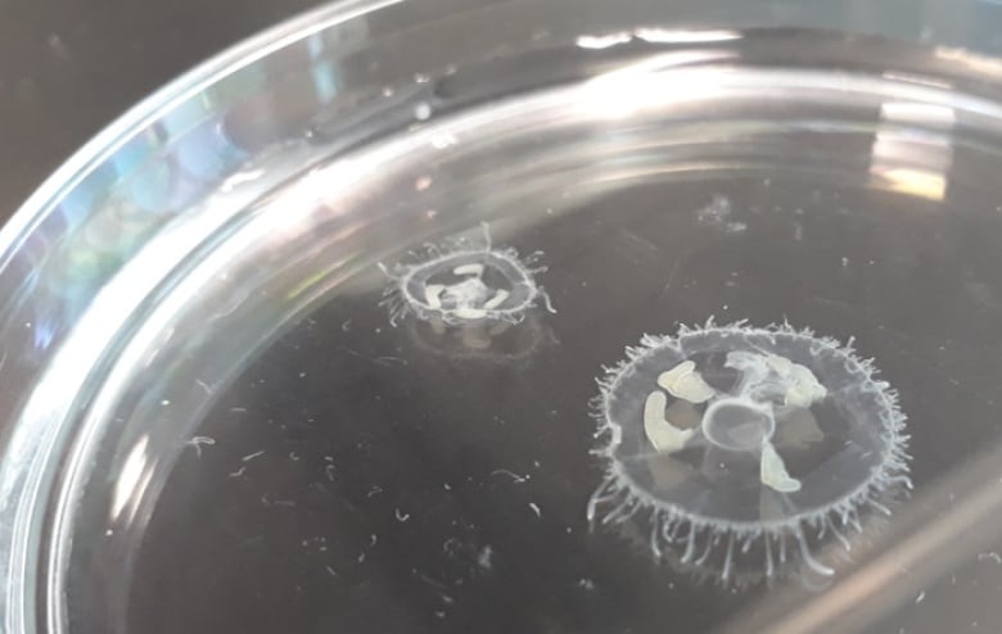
Q: How far off is the jellyfish bell at pixel column 748, row 448 from point column 578, row 249? In millimeters, please. Use a full sentence.
A: The 3D distance between point column 578, row 249 and the jellyfish bell at pixel column 748, row 448 comes to 21 mm.
Q: Estimate how far from the lens the jellyfish bell at pixel column 748, row 448 is. In millimeters, please. Use a full sentence.
A: The jellyfish bell at pixel column 748, row 448 lies at roughly 118 mm from the camera.
Q: the depth at point column 177, row 50? In millimeters, please. Use a full sentence.
A: Seen from the camera, point column 177, row 50 lies at a depth of 153 mm.
Q: Is point column 244, row 4 or is point column 578, row 249 the farther one from the camera? Use a full sentence.
A: Of point column 244, row 4 and point column 578, row 249, the one farther from the camera is point column 244, row 4.
Q: Depth reading at point column 671, row 537? In millimeters, please. Use a full sentence.
A: Point column 671, row 537 appears at a camera distance of 115 mm.
